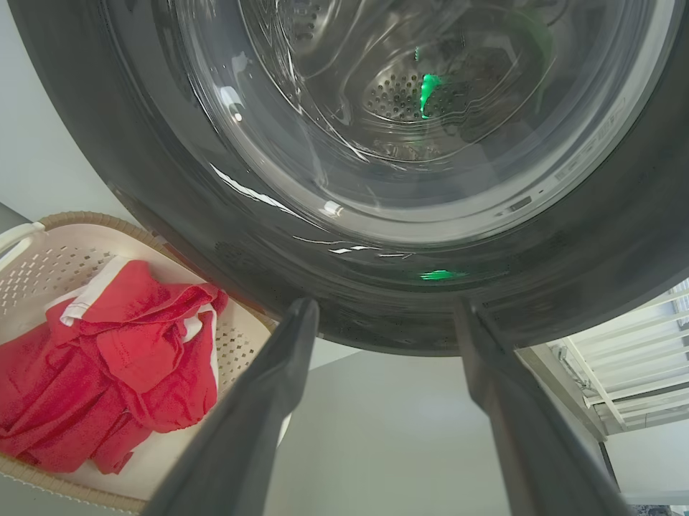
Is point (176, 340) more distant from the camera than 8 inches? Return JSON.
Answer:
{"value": true}
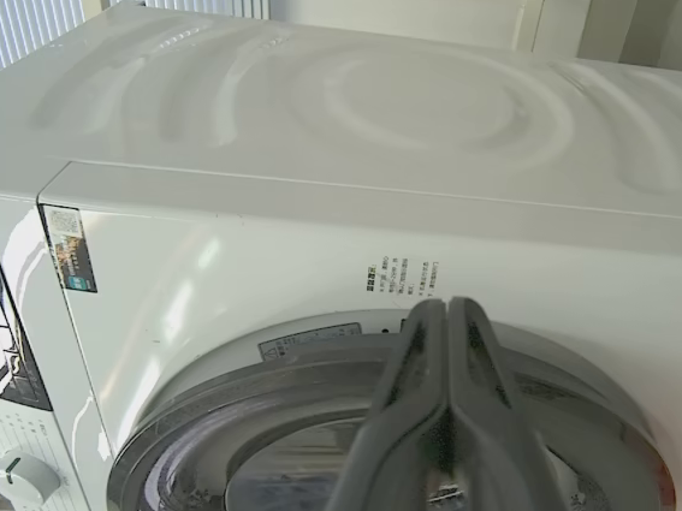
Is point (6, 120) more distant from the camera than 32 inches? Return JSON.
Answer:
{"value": false}
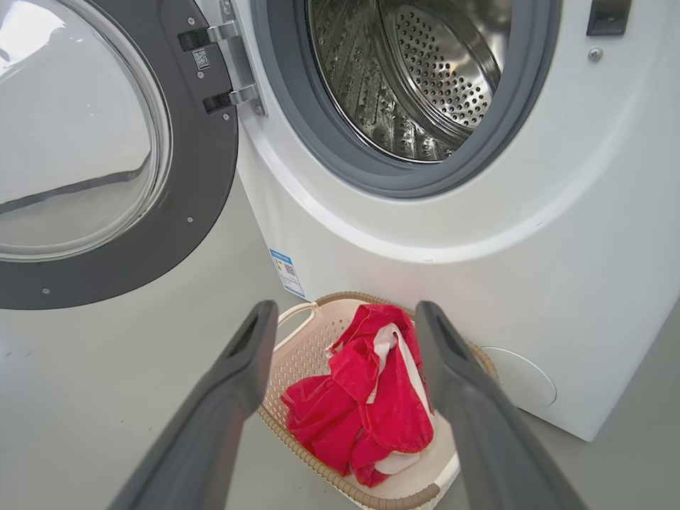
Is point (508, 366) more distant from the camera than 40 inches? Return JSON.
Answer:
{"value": false}
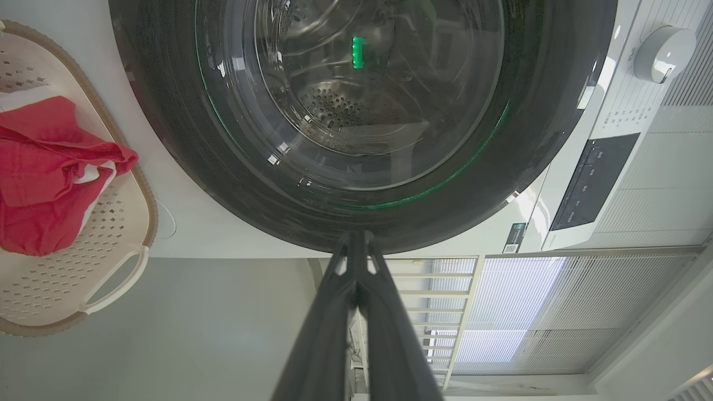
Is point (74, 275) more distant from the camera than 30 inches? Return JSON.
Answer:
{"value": false}
